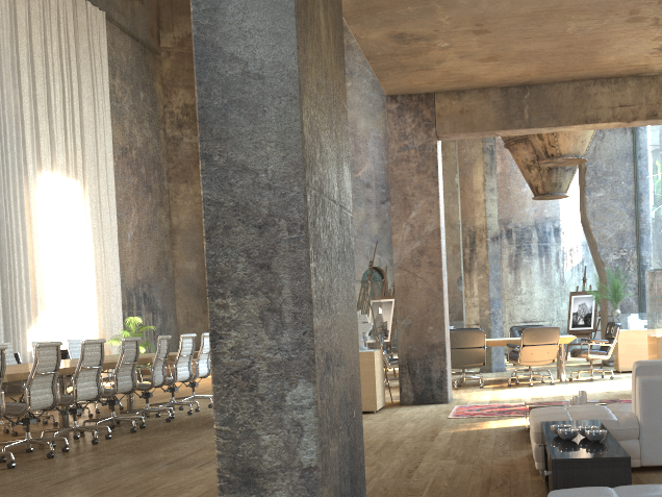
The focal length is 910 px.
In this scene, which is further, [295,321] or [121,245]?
[121,245]

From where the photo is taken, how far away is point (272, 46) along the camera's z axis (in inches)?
153

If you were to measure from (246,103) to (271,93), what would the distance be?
112 mm

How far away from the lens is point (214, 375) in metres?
3.84

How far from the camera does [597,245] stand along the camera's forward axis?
1723cm

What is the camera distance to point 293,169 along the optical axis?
383 centimetres

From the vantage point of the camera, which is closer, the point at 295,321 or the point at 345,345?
the point at 295,321

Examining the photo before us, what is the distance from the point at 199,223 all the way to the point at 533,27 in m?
18.7

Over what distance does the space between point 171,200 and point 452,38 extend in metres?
18.2

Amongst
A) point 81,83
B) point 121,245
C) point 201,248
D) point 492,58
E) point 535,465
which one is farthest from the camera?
point 201,248

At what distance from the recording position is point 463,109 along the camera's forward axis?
11.4 m

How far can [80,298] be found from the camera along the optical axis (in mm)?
20341

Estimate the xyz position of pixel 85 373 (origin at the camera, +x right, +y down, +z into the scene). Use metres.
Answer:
(-2.41, 1.24, 9.15)

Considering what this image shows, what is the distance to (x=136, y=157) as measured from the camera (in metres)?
24.6

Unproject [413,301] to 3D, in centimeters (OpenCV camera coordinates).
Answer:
(103, 66, 1139)

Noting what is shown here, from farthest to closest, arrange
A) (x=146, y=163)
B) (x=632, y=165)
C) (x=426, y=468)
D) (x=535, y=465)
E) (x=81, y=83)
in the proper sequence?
(x=146, y=163) > (x=81, y=83) > (x=632, y=165) > (x=426, y=468) > (x=535, y=465)

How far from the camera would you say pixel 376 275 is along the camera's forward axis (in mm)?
26018

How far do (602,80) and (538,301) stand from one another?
1372cm

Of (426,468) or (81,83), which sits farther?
(81,83)

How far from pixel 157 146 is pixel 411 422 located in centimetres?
1820

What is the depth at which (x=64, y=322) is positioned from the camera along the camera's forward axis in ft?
63.9

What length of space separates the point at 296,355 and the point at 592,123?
27.2ft

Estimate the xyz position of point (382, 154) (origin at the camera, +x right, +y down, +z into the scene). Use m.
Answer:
(1.48, -2.61, 26.31)
